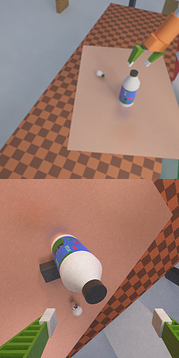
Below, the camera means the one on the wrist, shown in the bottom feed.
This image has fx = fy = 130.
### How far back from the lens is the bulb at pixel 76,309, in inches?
14.7 in.

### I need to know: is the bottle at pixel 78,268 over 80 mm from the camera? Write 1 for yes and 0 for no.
1

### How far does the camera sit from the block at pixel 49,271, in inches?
11.0 in.

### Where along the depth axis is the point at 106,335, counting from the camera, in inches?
67.2 in.

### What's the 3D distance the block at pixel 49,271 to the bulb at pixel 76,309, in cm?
15.1 cm.

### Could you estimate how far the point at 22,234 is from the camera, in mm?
259 mm.

